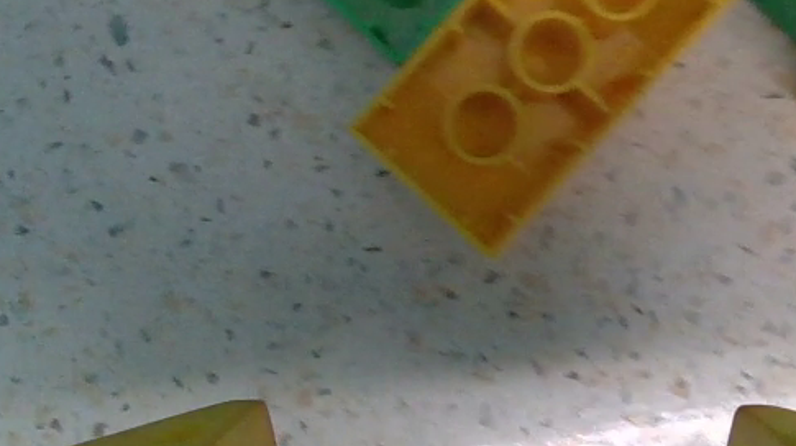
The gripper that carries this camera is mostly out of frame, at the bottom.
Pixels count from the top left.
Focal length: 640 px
Using the gripper's own axes, the move from the fingertips to the yellow brick at (552,40) is 0.8 cm to the right, 4.9 cm up and 3.9 cm forward.
